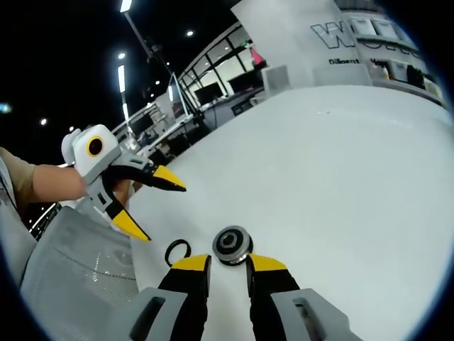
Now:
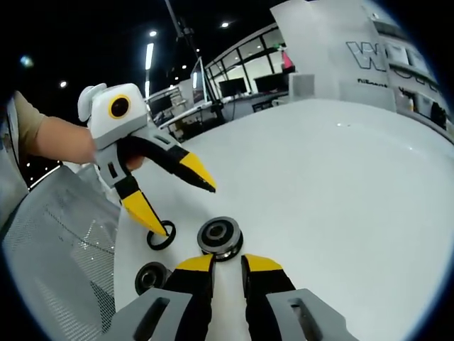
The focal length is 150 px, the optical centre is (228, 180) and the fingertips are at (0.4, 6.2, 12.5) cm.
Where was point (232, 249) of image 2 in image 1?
[244, 254]
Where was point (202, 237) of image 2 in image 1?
[217, 247]
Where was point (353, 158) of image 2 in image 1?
[338, 145]
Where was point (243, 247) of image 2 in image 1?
[254, 250]
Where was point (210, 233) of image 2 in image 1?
[223, 242]
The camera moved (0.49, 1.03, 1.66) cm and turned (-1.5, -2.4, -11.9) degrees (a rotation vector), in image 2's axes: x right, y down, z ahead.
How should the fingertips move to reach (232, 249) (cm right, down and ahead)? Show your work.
In image 1: (244, 254)
Lens distortion: small
With the camera's turn undone = (244, 254) rotated by (1.5, 2.4, 11.9) degrees = (235, 252)
Parallax in x = 235 - 232 = 3 px, too small to triangulate
Depth by eye: about 12.3 cm
Right of the camera: about 0.4 cm
Down from the camera: about 6.1 cm
Offset = (right, down, depth) - fingertips = (0.4, 6.1, 12.3) - (0.4, 6.2, 12.5) = (0.0, -0.1, -0.2) cm
Between the fingers? yes
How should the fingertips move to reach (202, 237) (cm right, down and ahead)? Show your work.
In image 1: (217, 247)
Lens distortion: small
With the camera's turn undone = (217, 247) rotated by (1.5, 2.4, 11.9) degrees = (210, 239)
Parallax in x = 210 - 202 = 8 px, too small to triangulate
Depth by eye: about 13.4 cm
Right of the camera: about -2.5 cm
Down from the camera: about 5.4 cm
Offset = (right, down, depth) - fingertips = (-2.5, 5.4, 13.4) - (0.4, 6.2, 12.5) = (-2.9, -0.8, 0.9) cm
Between the fingers? maybe
